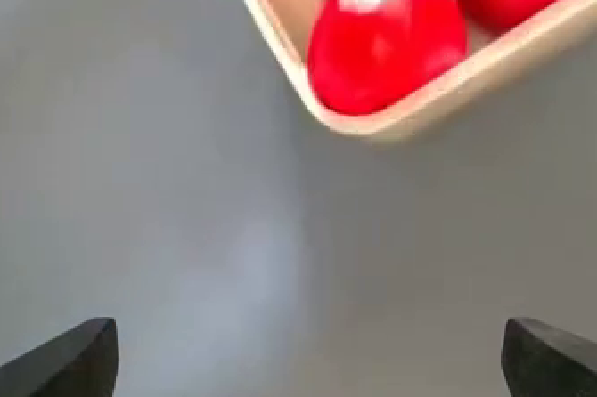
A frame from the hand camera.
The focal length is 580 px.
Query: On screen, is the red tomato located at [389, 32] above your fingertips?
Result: Yes.
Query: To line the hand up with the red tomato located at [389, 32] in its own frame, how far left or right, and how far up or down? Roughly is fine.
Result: In the gripper's frame, pointing the fingers straight at the red tomato located at [389, 32] calls for a shift of 39 millimeters right and 58 millimeters up.
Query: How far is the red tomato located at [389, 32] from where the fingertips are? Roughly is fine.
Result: The distance from the fingertips to the red tomato located at [389, 32] is 179 millimeters.
